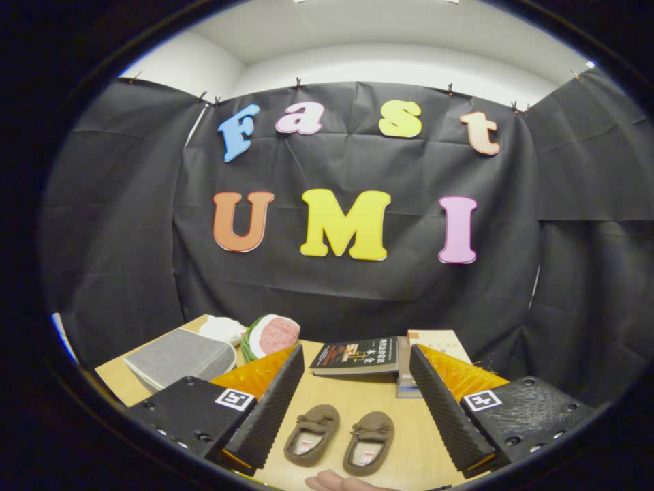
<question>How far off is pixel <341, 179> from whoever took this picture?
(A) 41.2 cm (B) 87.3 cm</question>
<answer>B</answer>
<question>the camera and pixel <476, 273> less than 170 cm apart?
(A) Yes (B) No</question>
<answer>A</answer>
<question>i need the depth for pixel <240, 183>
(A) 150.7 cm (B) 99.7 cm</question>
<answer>B</answer>
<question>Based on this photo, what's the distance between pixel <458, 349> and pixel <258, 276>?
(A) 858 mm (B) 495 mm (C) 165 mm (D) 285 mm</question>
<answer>A</answer>
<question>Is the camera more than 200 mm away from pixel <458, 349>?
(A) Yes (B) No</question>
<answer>A</answer>
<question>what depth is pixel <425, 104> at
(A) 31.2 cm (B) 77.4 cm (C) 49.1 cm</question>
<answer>B</answer>
